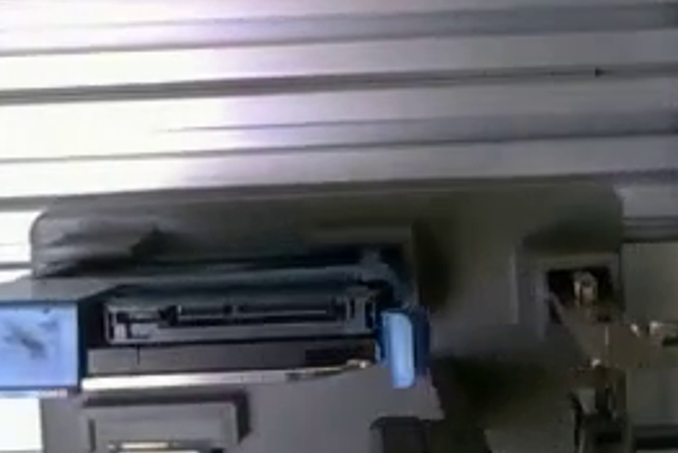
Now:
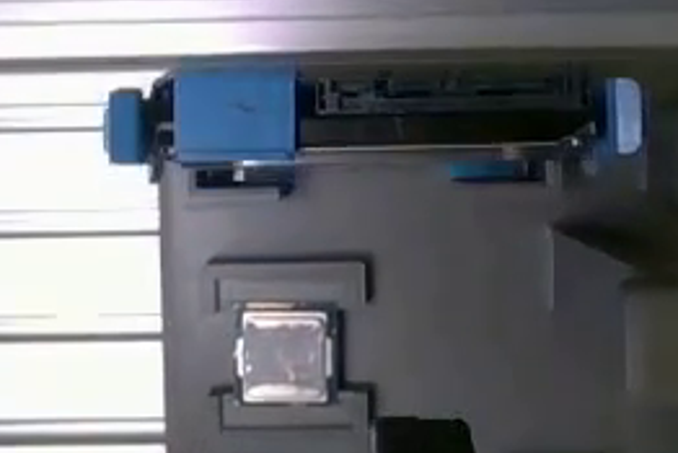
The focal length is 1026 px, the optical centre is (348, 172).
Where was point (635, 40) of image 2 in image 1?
[509, 169]
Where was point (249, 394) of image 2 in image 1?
out of view
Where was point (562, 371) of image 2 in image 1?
out of view
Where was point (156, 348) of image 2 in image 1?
out of view
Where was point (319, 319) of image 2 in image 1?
out of view
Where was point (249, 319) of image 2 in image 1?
out of view
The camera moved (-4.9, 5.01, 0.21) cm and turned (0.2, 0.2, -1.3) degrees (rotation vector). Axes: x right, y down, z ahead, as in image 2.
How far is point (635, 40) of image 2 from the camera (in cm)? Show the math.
Same point in image 1: (509, 169)
Lens distortion: small
Without the rotation = (509, 169) rotated by (-0.2, -0.2, 1.3) degrees = (505, 176)
Parallax in y = 176 − 40 = 136 px
Pixels from centre = 176 − 172 = 4 px
Depth = (focal length × move down − pixels from centre × move ahead) / parallax = (1026 × 5.01 − 4 × 0.21) / 136 = (5140.26 − 0.84) / 136 = 5139.42 / 136 = 37.8 cm
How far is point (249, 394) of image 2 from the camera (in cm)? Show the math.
Same point in image 1: out of view, so can't triangulate
Estimated depth ≈ 36.4 cm
